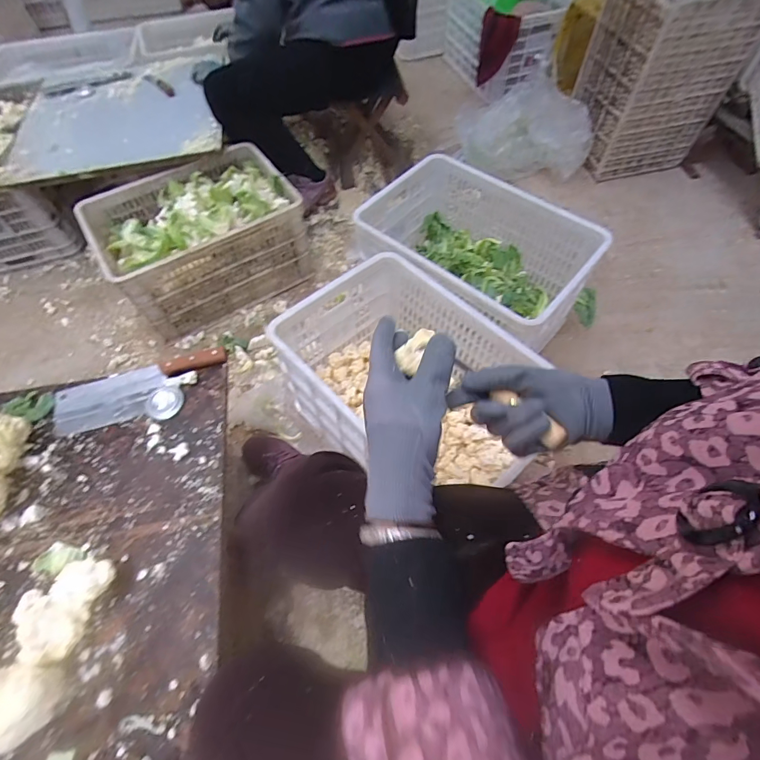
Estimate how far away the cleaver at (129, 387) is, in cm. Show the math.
Opposite edges: (52, 408), (226, 360)
True size ~ 33.1 cm
Size in the image = sqrt((226 - 52)**2 + (408 - 360)**2) = 180 px
Focal length ~ 410 px
Depth = focal length * true size / size in the image = 410 * 33.1 / 180 = 75.4 cm
